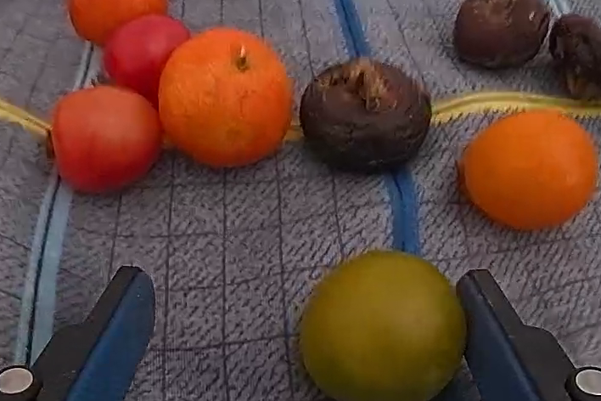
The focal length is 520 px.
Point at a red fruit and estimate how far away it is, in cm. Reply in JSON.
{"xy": [103, 131], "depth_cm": 13.4}
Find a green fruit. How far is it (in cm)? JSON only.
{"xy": [382, 326], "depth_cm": 9.6}
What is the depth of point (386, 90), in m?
0.15
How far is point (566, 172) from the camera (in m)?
0.12
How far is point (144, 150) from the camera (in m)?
0.14
